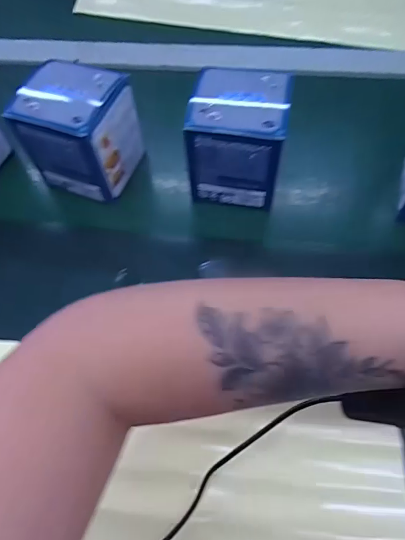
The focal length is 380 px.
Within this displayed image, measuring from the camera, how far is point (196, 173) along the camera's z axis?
0.349 meters

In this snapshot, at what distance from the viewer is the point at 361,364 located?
0.475 ft

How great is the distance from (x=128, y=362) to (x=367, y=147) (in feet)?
1.203

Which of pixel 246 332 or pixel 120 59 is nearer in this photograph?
pixel 246 332

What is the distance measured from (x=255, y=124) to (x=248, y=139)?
0.041 ft

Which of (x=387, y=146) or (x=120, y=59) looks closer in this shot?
(x=387, y=146)

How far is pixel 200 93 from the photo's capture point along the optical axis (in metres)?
0.313

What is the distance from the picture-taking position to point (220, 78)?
12.74 inches

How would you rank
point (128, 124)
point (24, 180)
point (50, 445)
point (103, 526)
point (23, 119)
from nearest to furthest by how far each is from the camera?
1. point (50, 445)
2. point (103, 526)
3. point (23, 119)
4. point (128, 124)
5. point (24, 180)

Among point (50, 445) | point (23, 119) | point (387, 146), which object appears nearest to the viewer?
point (50, 445)

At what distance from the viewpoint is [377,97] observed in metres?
0.389

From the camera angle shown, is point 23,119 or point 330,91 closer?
point 23,119

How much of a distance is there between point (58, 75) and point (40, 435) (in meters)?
0.320

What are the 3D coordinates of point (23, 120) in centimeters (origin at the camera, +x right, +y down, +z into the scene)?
(-15.2, -12.7, 32.1)

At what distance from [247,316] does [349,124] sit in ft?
1.125

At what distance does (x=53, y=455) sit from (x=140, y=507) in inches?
6.63

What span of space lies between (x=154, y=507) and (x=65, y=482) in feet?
0.537

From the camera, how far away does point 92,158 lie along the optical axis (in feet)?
1.083

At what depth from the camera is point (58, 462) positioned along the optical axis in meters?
0.128

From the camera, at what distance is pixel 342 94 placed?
40.0 centimetres

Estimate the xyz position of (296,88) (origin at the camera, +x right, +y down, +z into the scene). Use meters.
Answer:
(0.103, -0.198, 0.412)

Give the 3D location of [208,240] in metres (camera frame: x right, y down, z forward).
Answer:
(0.007, -0.031, 0.400)

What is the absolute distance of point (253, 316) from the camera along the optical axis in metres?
0.148
